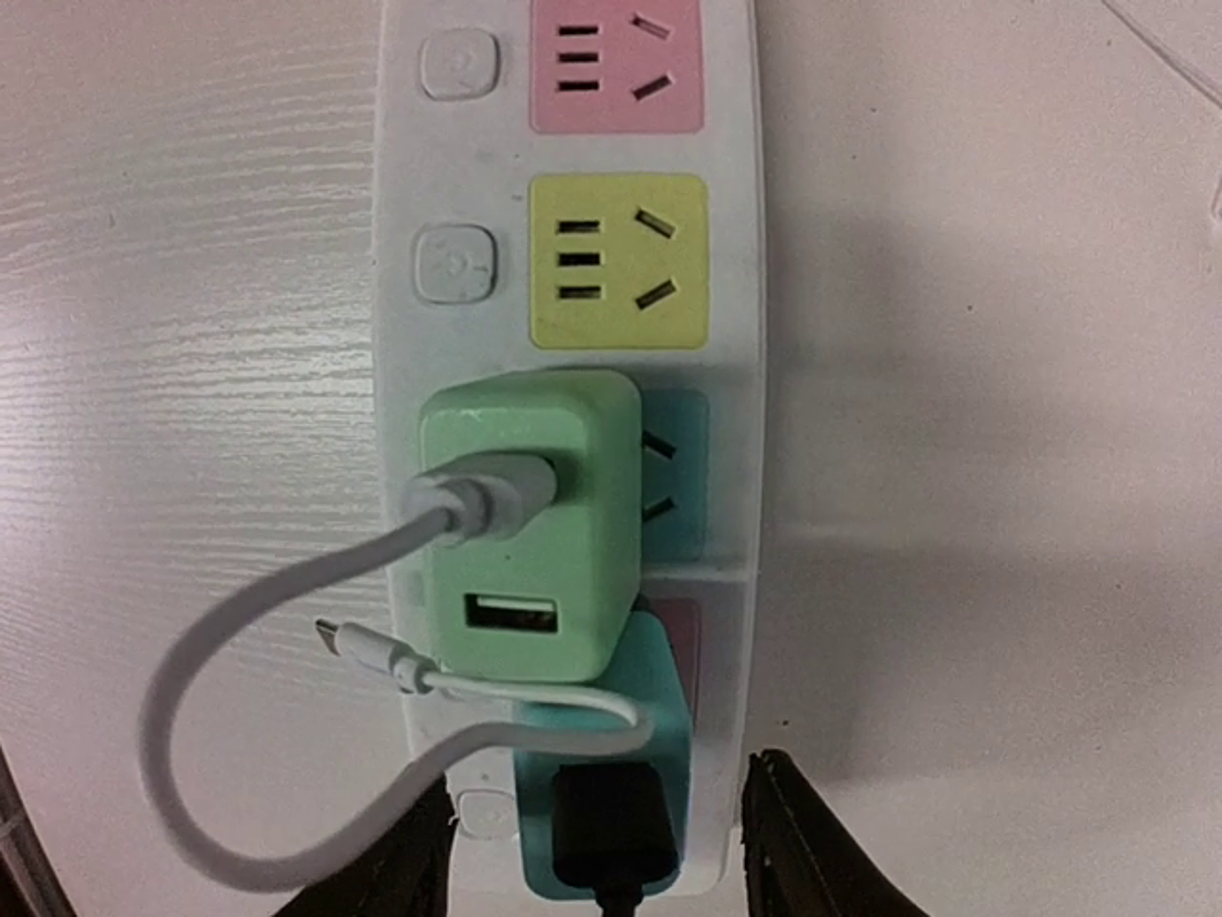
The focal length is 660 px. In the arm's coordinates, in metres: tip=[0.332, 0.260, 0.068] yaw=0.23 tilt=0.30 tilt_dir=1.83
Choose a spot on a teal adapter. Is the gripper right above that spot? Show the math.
Teal adapter: pixel (655, 688)
Going straight down, the gripper lands at: (593, 794)
Gap right in the image: about 0.009 m
Gap up in the image: about 0.021 m
Image right, in the arm's axes = (cos(yaw), sin(yaw)) = (cos(0.23), sin(0.23)) = (0.974, 0.228)
Image up, in the arm's axes = (-sin(yaw), cos(yaw)) = (-0.228, 0.974)
Move = gap right * image right + gap up * image up = 0.009 * (0.974, 0.228) + 0.021 * (-0.228, 0.974) = (0.004, 0.023) m
Target = tip + move = (0.332, 0.260) + (0.004, 0.023) = (0.336, 0.283) m
Length of the move = sqrt(0.004^2 + 0.023^2) = 0.023 m
Lined up (within 0.02 m)? 0.023 >= 0.02, so no
